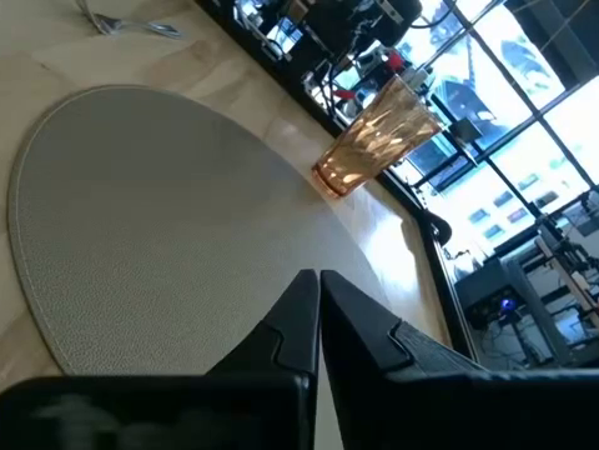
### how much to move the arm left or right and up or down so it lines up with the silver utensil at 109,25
Approximately 18.8 centimeters to the left and 9.9 centimeters up.

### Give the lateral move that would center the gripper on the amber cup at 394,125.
About 11.4 centimeters to the right.

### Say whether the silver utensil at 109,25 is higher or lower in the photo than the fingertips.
The silver utensil at 109,25 is higher in the photo.

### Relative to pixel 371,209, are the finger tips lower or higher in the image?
The finger tips are lower in the image.

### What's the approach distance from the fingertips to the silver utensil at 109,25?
About 34.5 centimeters along the axis.

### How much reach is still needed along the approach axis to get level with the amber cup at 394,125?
39.0 centimeters from the fingertips.

